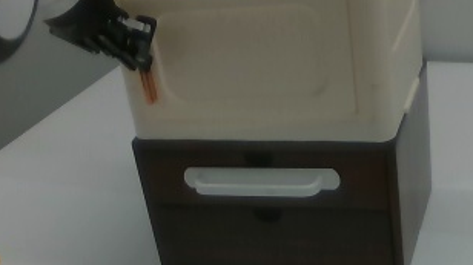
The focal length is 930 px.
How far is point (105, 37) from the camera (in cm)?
99.9
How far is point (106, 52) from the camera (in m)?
1.06
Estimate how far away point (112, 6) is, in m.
0.97
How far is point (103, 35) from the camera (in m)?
1.00
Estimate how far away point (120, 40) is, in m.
1.02
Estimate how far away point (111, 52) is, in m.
1.06
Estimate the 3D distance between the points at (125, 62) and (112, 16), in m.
0.11
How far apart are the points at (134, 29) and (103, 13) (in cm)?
4.5
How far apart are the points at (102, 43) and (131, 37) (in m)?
0.03
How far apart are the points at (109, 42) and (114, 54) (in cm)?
5.9
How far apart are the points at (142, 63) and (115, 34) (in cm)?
8.0
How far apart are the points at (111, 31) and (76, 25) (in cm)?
5.6
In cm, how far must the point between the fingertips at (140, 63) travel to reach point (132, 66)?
1.0
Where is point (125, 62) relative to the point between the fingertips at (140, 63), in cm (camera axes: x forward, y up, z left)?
-1.7, -0.2, 1.5
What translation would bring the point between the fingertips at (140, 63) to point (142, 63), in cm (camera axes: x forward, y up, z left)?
-2.2, -0.5, -0.5
